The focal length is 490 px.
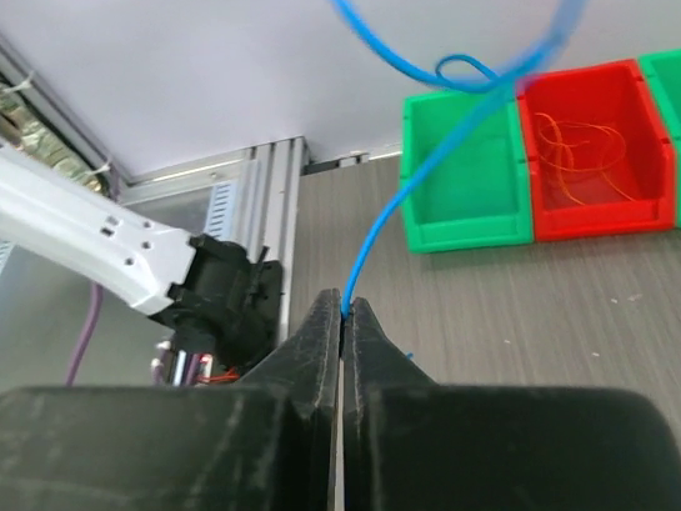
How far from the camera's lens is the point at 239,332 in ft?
1.47

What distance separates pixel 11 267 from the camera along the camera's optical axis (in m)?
0.73

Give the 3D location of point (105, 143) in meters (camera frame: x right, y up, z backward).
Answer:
(-0.338, 0.162, -0.704)

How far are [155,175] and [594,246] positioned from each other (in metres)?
0.60

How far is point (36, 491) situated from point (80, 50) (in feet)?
2.24

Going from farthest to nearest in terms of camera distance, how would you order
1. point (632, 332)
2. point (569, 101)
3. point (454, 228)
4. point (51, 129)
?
1. point (51, 129)
2. point (569, 101)
3. point (454, 228)
4. point (632, 332)

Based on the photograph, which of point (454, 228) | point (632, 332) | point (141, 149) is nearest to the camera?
point (632, 332)

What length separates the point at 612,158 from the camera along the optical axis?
507 mm

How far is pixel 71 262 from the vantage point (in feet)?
1.20

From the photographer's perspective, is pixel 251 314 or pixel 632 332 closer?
pixel 632 332

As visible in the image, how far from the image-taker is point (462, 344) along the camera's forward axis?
0.45 m

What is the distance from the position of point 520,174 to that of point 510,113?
3.27 inches

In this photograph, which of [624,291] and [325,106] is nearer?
[624,291]

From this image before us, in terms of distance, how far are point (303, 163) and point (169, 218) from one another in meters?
0.20

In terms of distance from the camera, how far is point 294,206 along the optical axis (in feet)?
2.03

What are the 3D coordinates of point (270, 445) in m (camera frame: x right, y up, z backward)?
(-0.005, -0.015, -0.038)

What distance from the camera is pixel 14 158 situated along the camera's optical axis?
13.20 inches

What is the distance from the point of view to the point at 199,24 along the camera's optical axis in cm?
56.3

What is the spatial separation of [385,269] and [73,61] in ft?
1.51

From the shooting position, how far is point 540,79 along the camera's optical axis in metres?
0.50

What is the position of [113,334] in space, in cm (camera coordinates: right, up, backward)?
(-27.1, -9.4, -58.9)

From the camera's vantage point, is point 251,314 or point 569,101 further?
point 569,101

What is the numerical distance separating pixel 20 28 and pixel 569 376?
693 mm
